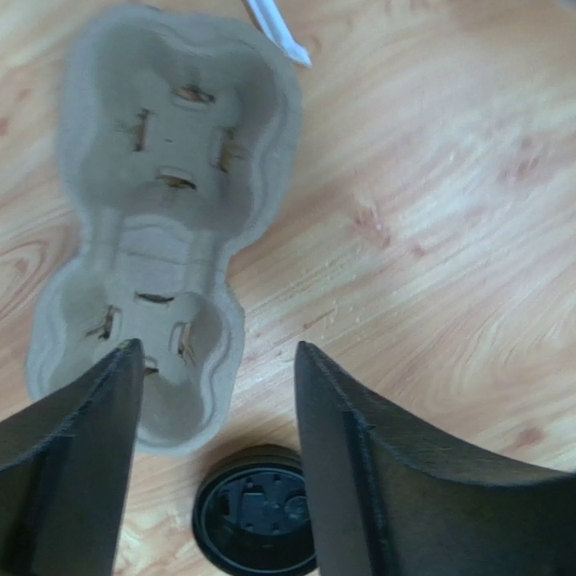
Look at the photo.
How far am I from the carrier at (170, 216), measured at the fingertips?
Answer:
0.110 m
How far left or right of the fingertips is the lid at (256, 510)?
Answer:
0.022 m to the right
How far is the lid at (256, 510) beyond where the jaws currently end, along the gripper axis?
Answer:
0.023 m
